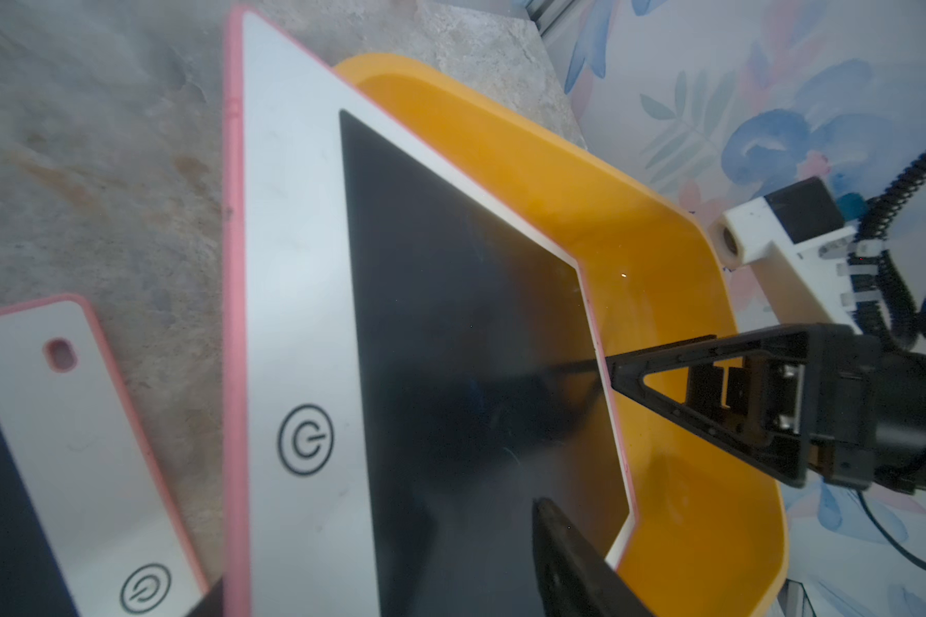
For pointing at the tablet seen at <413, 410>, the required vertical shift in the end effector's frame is up.
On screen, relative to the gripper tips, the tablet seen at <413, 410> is higher.
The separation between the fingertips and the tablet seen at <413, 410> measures 2.8 cm.
